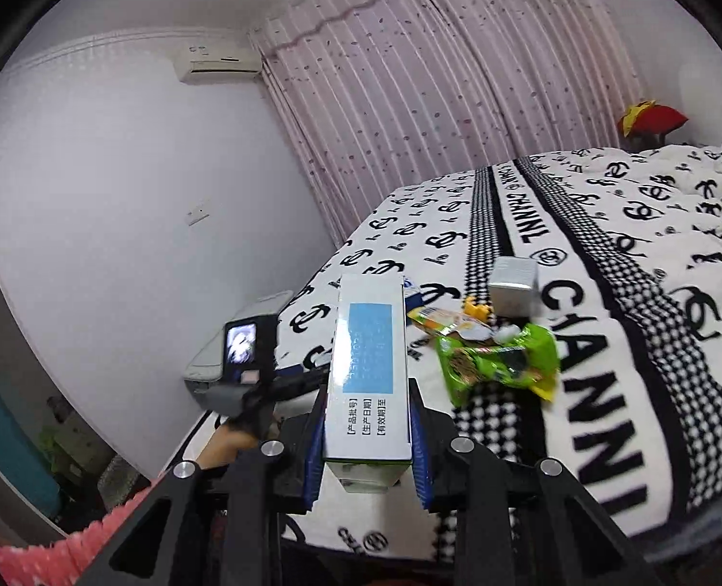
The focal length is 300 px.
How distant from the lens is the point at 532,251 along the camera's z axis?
49.5 cm

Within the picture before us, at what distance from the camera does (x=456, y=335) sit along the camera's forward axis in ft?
0.994

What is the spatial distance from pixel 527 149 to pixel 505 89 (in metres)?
0.488

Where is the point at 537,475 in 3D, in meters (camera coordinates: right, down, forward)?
(0.046, 0.046, 0.055)

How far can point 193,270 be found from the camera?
1.487m

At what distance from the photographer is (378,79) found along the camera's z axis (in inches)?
73.77

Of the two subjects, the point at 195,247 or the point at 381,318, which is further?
the point at 195,247

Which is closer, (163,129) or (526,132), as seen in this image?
(163,129)

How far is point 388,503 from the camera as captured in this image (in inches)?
9.15

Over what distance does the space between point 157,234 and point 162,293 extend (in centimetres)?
32.2

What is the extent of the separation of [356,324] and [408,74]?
7.825 feet

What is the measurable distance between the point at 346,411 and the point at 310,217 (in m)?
2.537

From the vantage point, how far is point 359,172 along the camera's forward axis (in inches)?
93.86

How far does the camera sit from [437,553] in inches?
7.14

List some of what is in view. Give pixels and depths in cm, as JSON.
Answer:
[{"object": "tall white-and-blue cardboard box", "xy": [369, 371], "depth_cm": 10.7}]

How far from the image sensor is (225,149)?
1.749 metres

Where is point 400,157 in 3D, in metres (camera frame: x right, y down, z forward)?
(0.311, -1.098, 2.203)

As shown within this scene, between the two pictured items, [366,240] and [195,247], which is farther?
[195,247]
